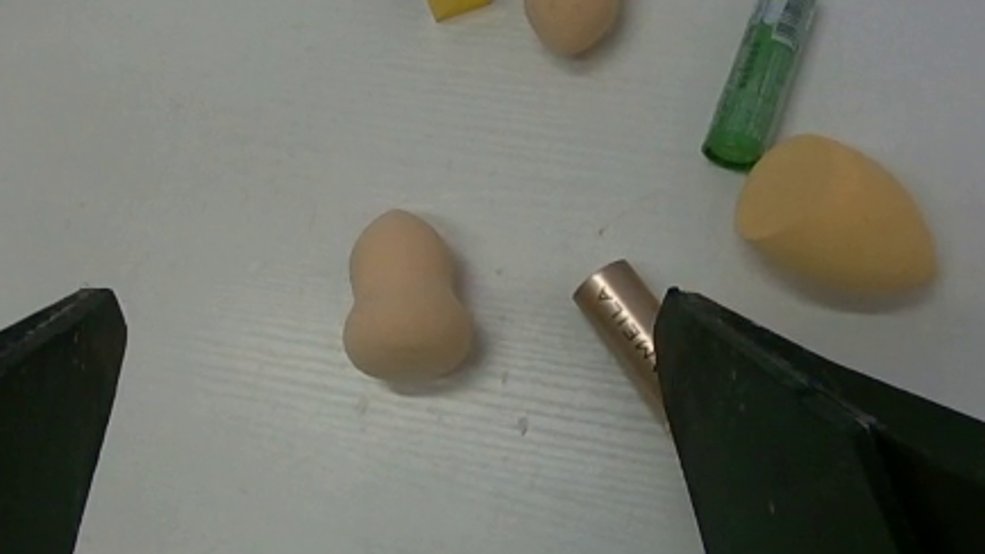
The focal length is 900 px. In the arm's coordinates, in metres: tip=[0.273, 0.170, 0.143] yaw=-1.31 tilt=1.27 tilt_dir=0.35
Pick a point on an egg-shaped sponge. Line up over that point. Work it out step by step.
Egg-shaped sponge: pixel (834, 216)
Spot straight below the gripper: (511, 427)
Error right in the picture ≈ 0.096 m
Error up in the picture ≈ 0.048 m
Picture right, in the arm's axes = (cos(yaw), sin(yaw)) = (cos(-1.31), sin(-1.31)) = (0.258, -0.966)
Picture up, in the arm's axes = (-sin(yaw), cos(yaw)) = (0.966, 0.258)
Move = error right * picture right + error up * picture up = 0.096 * (0.258, -0.966) + 0.048 * (0.966, 0.258) = (0.071, -0.080) m
New position = tip + move = (0.273, 0.170) + (0.071, -0.080) = (0.344, 0.090) m
Distance to move = sqrt(0.071^2 + (-0.080)^2) = 0.107 m
Lined up already (within 0.02 m)? 0.107 >= 0.02, so no
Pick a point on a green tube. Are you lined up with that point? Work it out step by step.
Green tube: pixel (759, 66)
Spot straight below the gripper: (511, 427)
Error right in the picture ≈ 0.086 m
Error up in the picture ≈ 0.106 m
Picture right, in the arm's axes = (cos(yaw), sin(yaw)) = (cos(-1.31), sin(-1.31)) = (0.258, -0.966)
Picture up, in the arm's axes = (-sin(yaw), cos(yaw)) = (0.966, 0.258)
Move = error right * picture right + error up * picture up = 0.086 * (0.258, -0.966) + 0.106 * (0.966, 0.258) = (0.125, -0.056) m
New position = tip + move = (0.273, 0.170) + (0.125, -0.056) = (0.398, 0.114) m
Distance to move = sqrt(0.125^2 + (-0.056)^2) = 0.137 m
Lined up (within 0.02 m)? 0.137 >= 0.02, so no
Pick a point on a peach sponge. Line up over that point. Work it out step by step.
Peach sponge: pixel (407, 303)
Spot straight below the gripper: (511, 427)
Error right in the picture ≈ -0.024 m
Error up in the picture ≈ 0.032 m
Picture right, in the arm's axes = (cos(yaw), sin(yaw)) = (cos(-1.31), sin(-1.31)) = (0.258, -0.966)
Picture up, in the arm's axes = (-sin(yaw), cos(yaw)) = (0.966, 0.258)
Move = error right * picture right + error up * picture up = -0.024 * (0.258, -0.966) + 0.032 * (0.966, 0.258) = (0.025, 0.031) m
New position = tip + move = (0.273, 0.170) + (0.025, 0.031) = (0.298, 0.201) m
Distance to move = sqrt(0.025^2 + 0.031^2) = 0.040 m
Lined up already (within 0.02 m)? 0.040 >= 0.02, so no
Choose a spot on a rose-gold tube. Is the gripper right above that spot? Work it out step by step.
Rose-gold tube: pixel (623, 321)
Spot straight below the gripper: (511, 427)
Error right in the picture ≈ 0.036 m
Error up in the picture ≈ 0.028 m
Picture right, in the arm's axes = (cos(yaw), sin(yaw)) = (cos(-1.31), sin(-1.31)) = (0.258, -0.966)
Picture up, in the arm's axes = (-sin(yaw), cos(yaw)) = (0.966, 0.258)
Move = error right * picture right + error up * picture up = 0.036 * (0.258, -0.966) + 0.028 * (0.966, 0.258) = (0.036, -0.028) m
New position = tip + move = (0.273, 0.170) + (0.036, -0.028) = (0.309, 0.142) m
Distance to move = sqrt(0.036^2 + (-0.028)^2) = 0.046 m
Lined up (within 0.02 m)? 0.046 >= 0.02, so no
